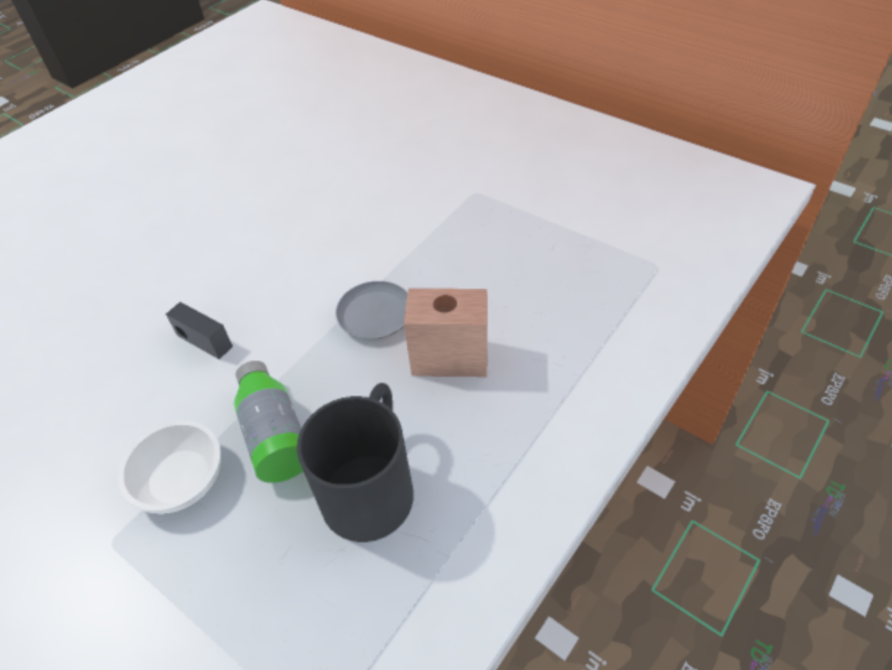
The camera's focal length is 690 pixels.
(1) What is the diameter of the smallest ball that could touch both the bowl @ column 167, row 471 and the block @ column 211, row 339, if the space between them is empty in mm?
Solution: approximately 92 mm
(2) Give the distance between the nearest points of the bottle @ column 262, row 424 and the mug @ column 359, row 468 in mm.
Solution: approximately 15 mm
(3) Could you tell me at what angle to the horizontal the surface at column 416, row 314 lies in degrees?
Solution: approximately 0 deg
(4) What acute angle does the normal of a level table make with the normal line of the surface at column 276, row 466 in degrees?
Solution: approximately 90 deg
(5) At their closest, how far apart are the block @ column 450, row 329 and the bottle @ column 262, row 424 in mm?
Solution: approximately 115 mm
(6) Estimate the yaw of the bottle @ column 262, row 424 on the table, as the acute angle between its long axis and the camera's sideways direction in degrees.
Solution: approximately 65 deg
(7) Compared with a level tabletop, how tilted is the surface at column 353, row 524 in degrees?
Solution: approximately 90 deg
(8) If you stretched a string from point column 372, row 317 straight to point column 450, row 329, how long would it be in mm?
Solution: approximately 134 mm
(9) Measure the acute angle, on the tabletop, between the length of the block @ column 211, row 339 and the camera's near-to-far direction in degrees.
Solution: approximately 54 deg
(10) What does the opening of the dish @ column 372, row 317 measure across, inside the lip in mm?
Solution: approximately 79 mm
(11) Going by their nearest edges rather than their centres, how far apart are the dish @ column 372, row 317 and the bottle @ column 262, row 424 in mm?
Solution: approximately 87 mm
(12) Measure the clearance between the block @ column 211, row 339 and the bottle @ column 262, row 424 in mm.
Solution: approximately 55 mm
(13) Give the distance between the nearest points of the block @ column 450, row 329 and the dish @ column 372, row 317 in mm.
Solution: approximately 15 mm
